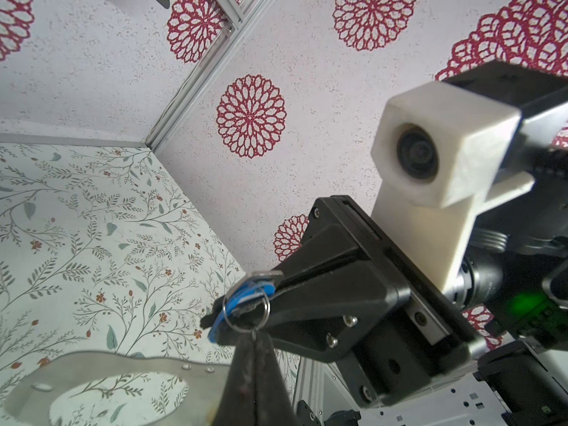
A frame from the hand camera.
pixel (151, 363) depth value (centimeters):
34.2
pixel (482, 263) z-depth (centimeters):
18.4
pixel (181, 199) depth from viewpoint (centimeters):
64.7
range to pixel (362, 145) (centimeters):
63.2
distance between pixel (407, 116) and pixel (401, 398) (centimeters):
12.5
deeper object, pixel (350, 187) vs pixel (401, 398):
pixel (350, 187)
pixel (407, 116) z-depth (centimeters):
8.6
